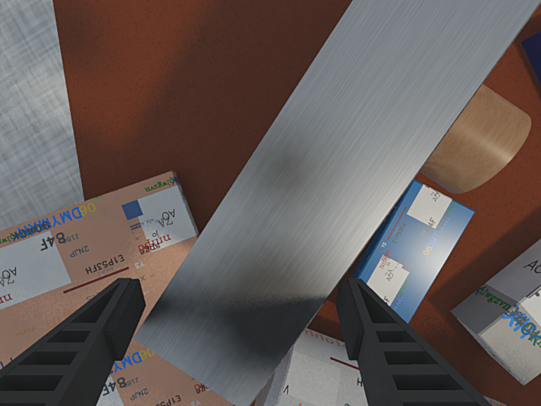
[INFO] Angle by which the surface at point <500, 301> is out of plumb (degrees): 0
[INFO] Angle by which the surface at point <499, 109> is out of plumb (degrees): 62
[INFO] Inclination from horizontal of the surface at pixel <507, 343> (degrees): 0
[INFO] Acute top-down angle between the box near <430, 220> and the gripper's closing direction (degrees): 63
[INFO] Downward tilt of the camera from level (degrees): 84
